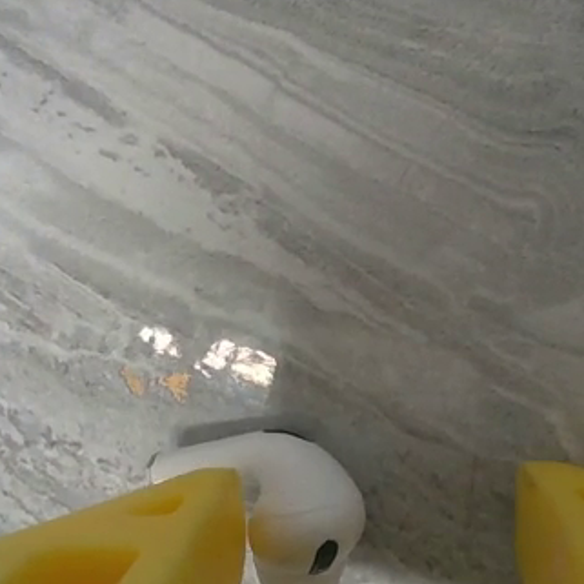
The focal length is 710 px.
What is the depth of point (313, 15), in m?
0.091
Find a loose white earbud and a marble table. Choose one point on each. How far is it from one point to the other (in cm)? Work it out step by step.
Loose white earbud: at (275, 497), depth: about 9.3 cm
Marble table: at (552, 119), depth: about 8.5 cm
Offset across the image: about 5.9 cm
Depth offset = 9.3 - 8.5 = 0.8 cm
Total distance = sqrt(offset across the image^2 + depth offset^2) = sqrt(5.9^2 + 0.8^2) = 6.0 cm
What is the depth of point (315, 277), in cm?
9.7
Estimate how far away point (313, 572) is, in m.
0.092
